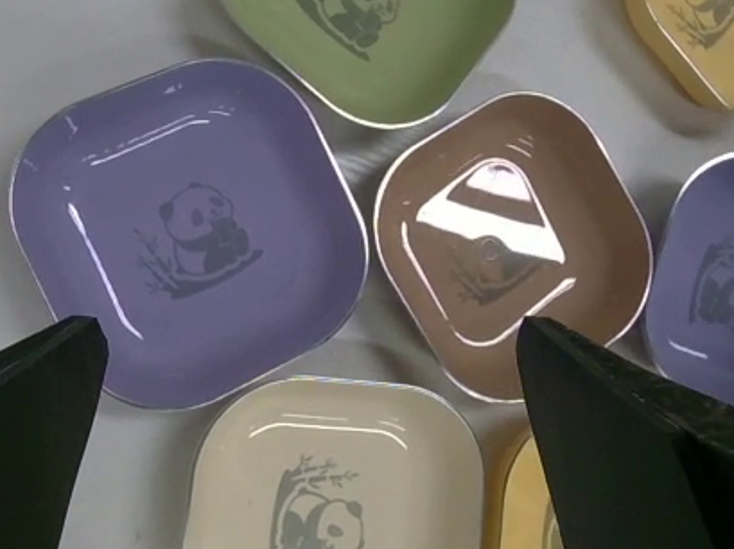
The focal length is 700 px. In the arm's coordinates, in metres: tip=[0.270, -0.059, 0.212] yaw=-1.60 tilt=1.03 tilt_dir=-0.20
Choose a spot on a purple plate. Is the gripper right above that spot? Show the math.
Purple plate: at (183, 214)
Where the gripper would land: (207, 336)
Error right in the picture: about -0.012 m
Error up in the picture: about 0.060 m
Picture right, in the arm's axes = (cos(yaw), sin(yaw)) = (cos(-1.60), sin(-1.60)) = (-0.029, -1.000)
Picture up, in the arm's axes = (-sin(yaw), cos(yaw)) = (1.000, -0.029)
Move = error right * picture right + error up * picture up = -0.012 * (-0.029, -1.000) + 0.060 * (1.000, -0.029) = (0.060, 0.010) m
Goal = tip + move = (0.270, -0.059) + (0.060, 0.010) = (0.330, -0.049) m
Length of the move = sqrt(0.060^2 + 0.010^2) = 0.061 m
Lined up (within 0.02 m)? 0.061 >= 0.02, so no
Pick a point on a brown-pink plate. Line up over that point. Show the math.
Brown-pink plate: at (506, 219)
Where the gripper would land: (207, 336)
Error right in the picture: about 0.166 m
Error up in the picture: about 0.065 m
Picture right, in the arm's axes = (cos(yaw), sin(yaw)) = (cos(-1.60), sin(-1.60)) = (-0.029, -1.000)
Picture up, in the arm's axes = (-sin(yaw), cos(yaw)) = (1.000, -0.029)
Move = error right * picture right + error up * picture up = 0.166 * (-0.029, -1.000) + 0.065 * (1.000, -0.029) = (0.060, -0.168) m
Goal = tip + move = (0.270, -0.059) + (0.060, -0.168) = (0.330, -0.227) m
Length of the move = sqrt(0.060^2 + (-0.168)^2) = 0.178 m
Already lined up (within 0.02 m)? 0.178 >= 0.02, so no
